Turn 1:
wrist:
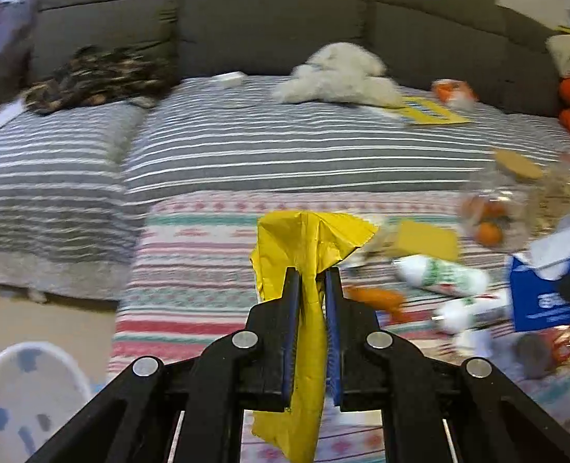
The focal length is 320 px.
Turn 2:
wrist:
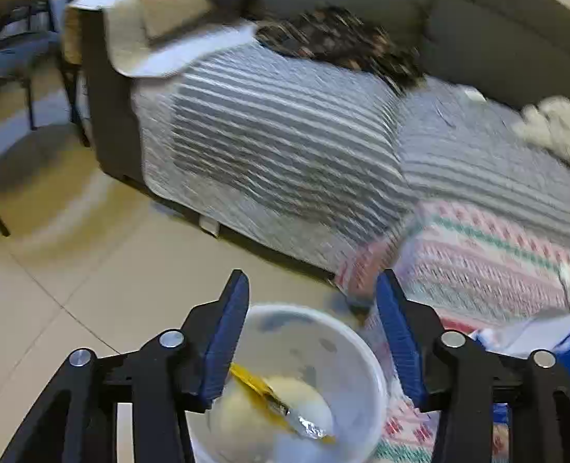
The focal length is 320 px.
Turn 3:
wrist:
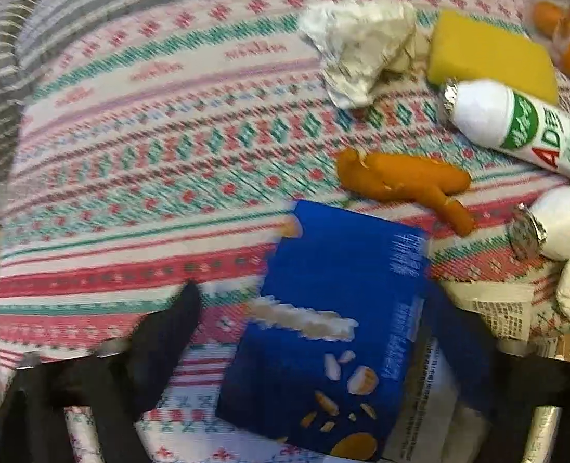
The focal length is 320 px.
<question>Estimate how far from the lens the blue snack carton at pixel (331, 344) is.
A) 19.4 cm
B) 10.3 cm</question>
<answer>B) 10.3 cm</answer>
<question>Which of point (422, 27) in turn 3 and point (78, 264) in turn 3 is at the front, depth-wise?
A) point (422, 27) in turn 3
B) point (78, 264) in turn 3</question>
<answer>B) point (78, 264) in turn 3</answer>
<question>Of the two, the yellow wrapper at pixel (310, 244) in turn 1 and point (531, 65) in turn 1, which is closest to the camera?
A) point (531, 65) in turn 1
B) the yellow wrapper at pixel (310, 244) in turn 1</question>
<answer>B) the yellow wrapper at pixel (310, 244) in turn 1</answer>
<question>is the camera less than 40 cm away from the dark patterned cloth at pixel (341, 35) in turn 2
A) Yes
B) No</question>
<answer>B) No</answer>
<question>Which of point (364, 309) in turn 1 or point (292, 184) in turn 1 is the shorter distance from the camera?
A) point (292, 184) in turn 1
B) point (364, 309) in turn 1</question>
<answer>B) point (364, 309) in turn 1</answer>
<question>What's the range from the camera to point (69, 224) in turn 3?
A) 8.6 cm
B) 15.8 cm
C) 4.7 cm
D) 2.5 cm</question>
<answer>B) 15.8 cm</answer>
